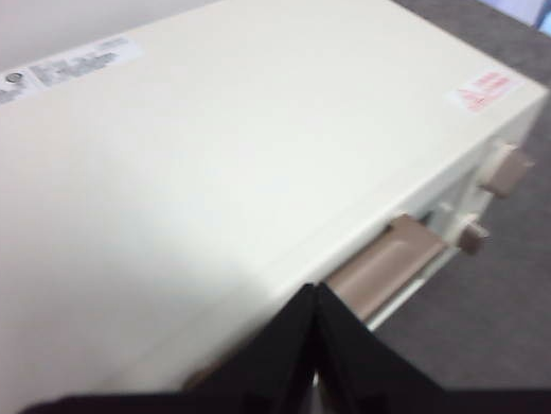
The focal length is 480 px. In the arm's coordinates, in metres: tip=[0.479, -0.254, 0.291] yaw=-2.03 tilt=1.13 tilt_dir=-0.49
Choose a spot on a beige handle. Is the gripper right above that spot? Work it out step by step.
Beige handle: at (390, 275)
Spot straight below the gripper: (305, 411)
Error right in the image ≈ 0.038 m
Error up in the image ≈ 0.065 m
Image right, in the arm's axes = (cos(yaw), sin(yaw)) = (cos(-2.03), sin(-2.03)) = (-0.443, -0.896)
Image up, in the arm's axes = (-sin(yaw), cos(yaw)) = (0.896, -0.443)
Move = error right * image right + error up * image up = 0.038 * (-0.443, -0.896) + 0.065 * (0.896, -0.443) = (0.041, -0.063) m
New position = tip + move = (0.479, -0.254) + (0.041, -0.063) = (0.520, -0.317) m
Length of the move = sqrt(0.041^2 + (-0.063)^2) = 0.075 m
Lined up (within 0.02 m)? 0.075 >= 0.02, so no
